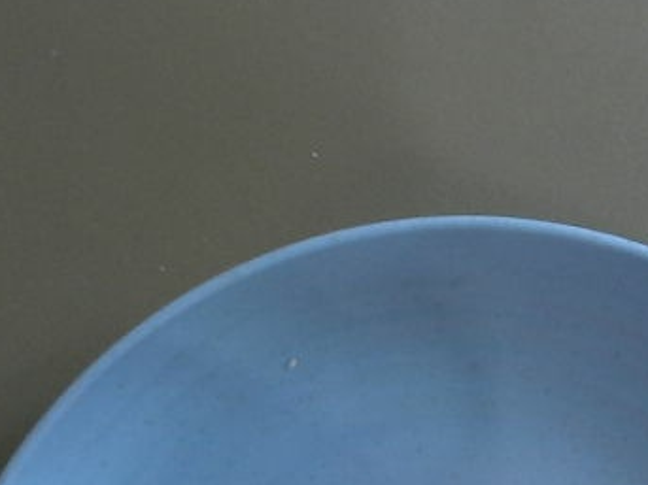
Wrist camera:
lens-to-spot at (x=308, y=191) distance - 213 millimetres
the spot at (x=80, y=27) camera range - 216 millimetres
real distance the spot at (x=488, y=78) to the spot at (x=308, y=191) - 52 millimetres
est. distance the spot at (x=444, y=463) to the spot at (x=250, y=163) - 85 millimetres
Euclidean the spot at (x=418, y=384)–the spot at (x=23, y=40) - 127 millimetres
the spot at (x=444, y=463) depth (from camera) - 202 millimetres
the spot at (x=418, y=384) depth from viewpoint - 201 millimetres
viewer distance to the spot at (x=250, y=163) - 213 millimetres
